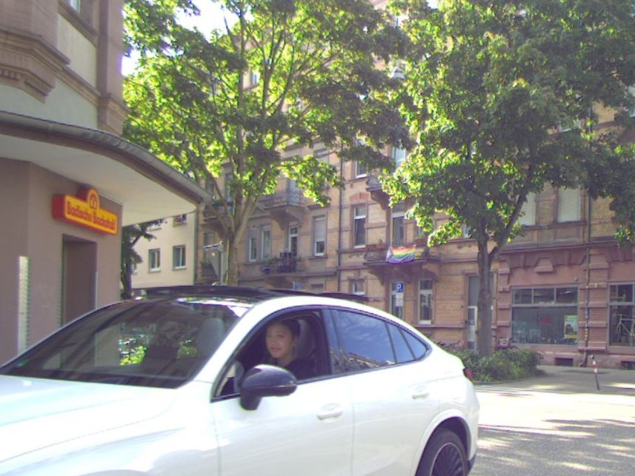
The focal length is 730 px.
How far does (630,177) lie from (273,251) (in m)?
23.1

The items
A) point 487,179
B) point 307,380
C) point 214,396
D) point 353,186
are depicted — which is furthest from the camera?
point 353,186

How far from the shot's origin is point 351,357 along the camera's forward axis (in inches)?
167

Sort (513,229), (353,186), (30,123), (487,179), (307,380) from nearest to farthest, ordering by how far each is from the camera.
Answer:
(307,380) < (30,123) < (487,179) < (513,229) < (353,186)

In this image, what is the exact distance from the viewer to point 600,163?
2144cm

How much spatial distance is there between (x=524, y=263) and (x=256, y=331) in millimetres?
26336

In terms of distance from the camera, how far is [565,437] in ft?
28.9

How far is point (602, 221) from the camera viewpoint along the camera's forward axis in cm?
2597

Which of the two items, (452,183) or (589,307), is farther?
(589,307)

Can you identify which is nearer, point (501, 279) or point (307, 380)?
point (307, 380)

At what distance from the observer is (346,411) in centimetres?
402

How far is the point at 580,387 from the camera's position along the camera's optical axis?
1766 centimetres

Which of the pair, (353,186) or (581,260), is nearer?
(581,260)

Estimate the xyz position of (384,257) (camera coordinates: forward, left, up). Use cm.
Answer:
(3377, -312, -88)

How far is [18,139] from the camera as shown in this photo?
7564 mm

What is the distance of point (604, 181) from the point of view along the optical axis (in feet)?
66.8

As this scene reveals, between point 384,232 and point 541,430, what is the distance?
2590cm

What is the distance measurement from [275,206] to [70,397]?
38.8 meters

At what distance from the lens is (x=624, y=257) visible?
25133 mm

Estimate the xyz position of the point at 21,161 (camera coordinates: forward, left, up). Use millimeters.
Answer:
(8264, 3084, 745)

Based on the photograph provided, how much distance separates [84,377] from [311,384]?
113 cm

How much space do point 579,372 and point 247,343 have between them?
2033 cm

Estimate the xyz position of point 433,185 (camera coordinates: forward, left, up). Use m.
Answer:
(25.07, -4.01, 1.72)
